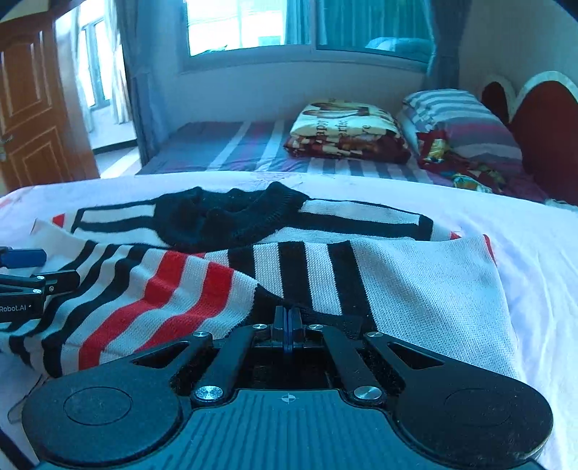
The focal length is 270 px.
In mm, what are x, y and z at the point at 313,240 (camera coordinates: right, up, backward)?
(21, 8, -216)

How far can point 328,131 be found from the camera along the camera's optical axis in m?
0.96

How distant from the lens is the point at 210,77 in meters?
1.35

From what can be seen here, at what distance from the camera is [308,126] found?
986 mm

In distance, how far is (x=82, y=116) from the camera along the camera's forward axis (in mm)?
1601

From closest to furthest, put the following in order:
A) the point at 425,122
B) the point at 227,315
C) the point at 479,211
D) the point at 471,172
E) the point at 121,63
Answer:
1. the point at 227,315
2. the point at 479,211
3. the point at 471,172
4. the point at 425,122
5. the point at 121,63

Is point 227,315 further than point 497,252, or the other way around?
point 497,252

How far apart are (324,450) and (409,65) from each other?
1.82m

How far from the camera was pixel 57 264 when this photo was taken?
19.8 centimetres

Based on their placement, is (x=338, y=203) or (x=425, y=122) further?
(x=425, y=122)

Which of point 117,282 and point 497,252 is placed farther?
point 497,252

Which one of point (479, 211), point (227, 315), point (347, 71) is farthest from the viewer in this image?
point (347, 71)

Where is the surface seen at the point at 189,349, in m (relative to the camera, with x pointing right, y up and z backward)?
(-0.030, -0.030, -0.075)

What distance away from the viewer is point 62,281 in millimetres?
162

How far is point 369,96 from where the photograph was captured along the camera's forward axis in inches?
53.34

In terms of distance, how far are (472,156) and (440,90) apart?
0.55 m

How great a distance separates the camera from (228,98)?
143.0 centimetres

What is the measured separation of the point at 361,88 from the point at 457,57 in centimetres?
68.6

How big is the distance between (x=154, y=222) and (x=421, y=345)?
0.812 feet

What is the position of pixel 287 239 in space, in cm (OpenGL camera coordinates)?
(0.0, 0.9, -21.9)

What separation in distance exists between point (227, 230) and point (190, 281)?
64 mm

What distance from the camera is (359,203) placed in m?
0.24

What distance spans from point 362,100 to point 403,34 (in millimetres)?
833
